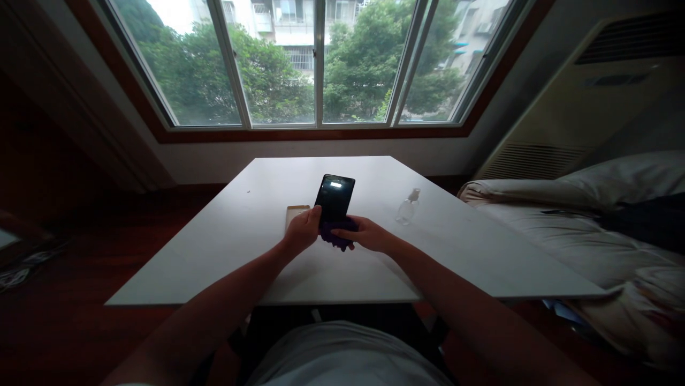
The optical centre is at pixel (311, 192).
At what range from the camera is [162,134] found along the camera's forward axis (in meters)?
1.652

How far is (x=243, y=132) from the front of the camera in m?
1.707

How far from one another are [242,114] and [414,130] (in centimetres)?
182.7

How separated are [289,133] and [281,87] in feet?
22.004

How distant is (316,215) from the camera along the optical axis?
351 millimetres

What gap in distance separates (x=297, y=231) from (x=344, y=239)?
10.1 cm

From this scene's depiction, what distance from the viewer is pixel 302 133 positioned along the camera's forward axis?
1829 mm

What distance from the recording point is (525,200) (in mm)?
1104

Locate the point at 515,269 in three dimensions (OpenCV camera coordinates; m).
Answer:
(0.477, 0.241, 0.391)

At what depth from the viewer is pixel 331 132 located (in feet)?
6.156

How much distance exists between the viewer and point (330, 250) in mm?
406

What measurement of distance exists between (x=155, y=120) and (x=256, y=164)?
1377mm

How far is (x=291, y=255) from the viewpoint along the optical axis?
0.317 m

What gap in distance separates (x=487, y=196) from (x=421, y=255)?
4.916ft

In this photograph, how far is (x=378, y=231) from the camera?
328mm

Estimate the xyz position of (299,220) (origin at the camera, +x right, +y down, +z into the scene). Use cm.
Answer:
(-2.6, 7.8, 34.2)

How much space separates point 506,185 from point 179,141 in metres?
2.895

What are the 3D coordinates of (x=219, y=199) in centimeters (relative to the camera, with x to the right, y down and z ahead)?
(-35.0, 3.8, 62.9)
